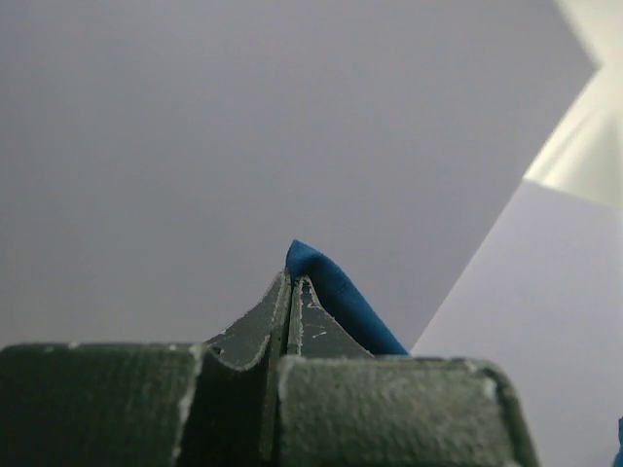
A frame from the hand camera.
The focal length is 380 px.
[INFO] closer one (the point at <378, 25>, the point at <564, 97>): the point at <378, 25>
[INFO] lens-to-point at <266, 144> distance: 27.7 inches
[INFO] deeper of the point at <279, 264> and the point at <197, 203>: the point at <279, 264>
